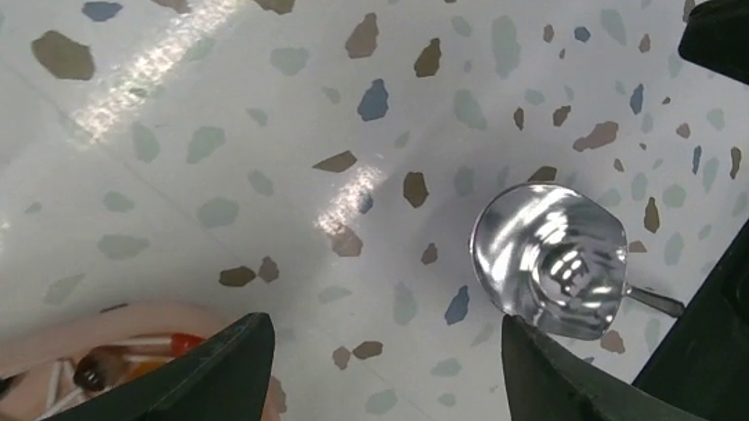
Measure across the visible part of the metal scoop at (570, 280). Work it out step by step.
Real size ≈ 8.3 cm
Edges: (504, 192), (607, 329)
Size in pixels = √((607 − 504)² + (329 − 192)²) = 171 px
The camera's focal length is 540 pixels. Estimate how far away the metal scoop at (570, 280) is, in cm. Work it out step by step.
Depth = focal length × real size ÷ size in pixels = 540 × 8.3 ÷ 171 = 26.2 cm
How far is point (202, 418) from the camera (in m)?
0.10
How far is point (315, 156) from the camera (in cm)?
22.2
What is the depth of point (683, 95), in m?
0.30
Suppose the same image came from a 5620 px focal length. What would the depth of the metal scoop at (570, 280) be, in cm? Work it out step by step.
Depth = focal length × real size ÷ size in pixels = 5620 × 8.3 ÷ 171 = 272.8 cm
